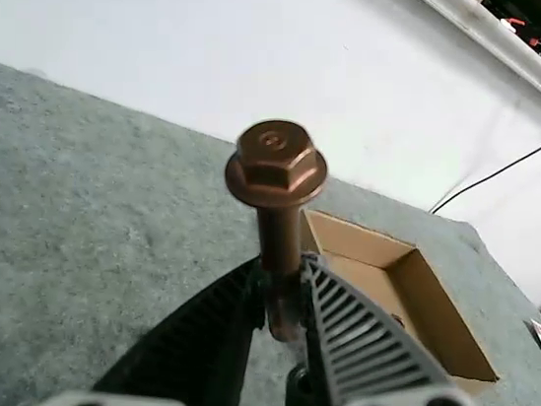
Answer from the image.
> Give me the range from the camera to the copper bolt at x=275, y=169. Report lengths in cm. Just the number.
9.4
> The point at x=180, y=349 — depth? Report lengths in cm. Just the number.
9.6
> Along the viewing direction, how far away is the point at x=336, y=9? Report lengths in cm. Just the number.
46.0
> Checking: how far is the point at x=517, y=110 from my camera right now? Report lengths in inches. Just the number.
25.2
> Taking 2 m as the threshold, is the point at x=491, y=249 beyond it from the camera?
no
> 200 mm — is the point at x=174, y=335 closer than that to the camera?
yes
